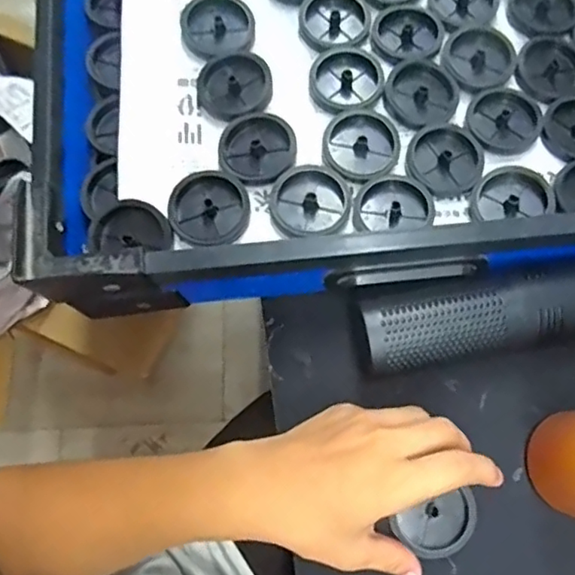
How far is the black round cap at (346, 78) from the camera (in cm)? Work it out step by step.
Opposite edges: (309, 81), (383, 81)
True size ≈ 5.4 cm
Size in the image = 383 - 309 = 74 px
Focal length ≈ 580 px
Depth = focal length × true size / size in the image = 580 × 5.4 / 74 = 42.3 cm
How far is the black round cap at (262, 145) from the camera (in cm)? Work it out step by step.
Opposite edges: (218, 150), (297, 150)
True size ≈ 5.4 cm
Size in the image = 297 - 218 = 79 px
Depth = focal length × true size / size in the image = 580 × 5.4 / 79 = 39.6 cm
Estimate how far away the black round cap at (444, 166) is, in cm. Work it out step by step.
Opposite edges: (405, 162), (483, 162)
True size ≈ 5.4 cm
Size in the image = 483 - 405 = 78 px
Depth = focal length × true size / size in the image = 580 × 5.4 / 78 = 40.2 cm
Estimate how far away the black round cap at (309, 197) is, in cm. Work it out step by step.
Opposite edges: (268, 202), (349, 201)
True size ≈ 5.5 cm
Size in the image = √((349 - 268)² + (202 - 201)²) = 81 px
Depth = focal length × true size / size in the image = 580 × 5.5 / 81 = 39.4 cm
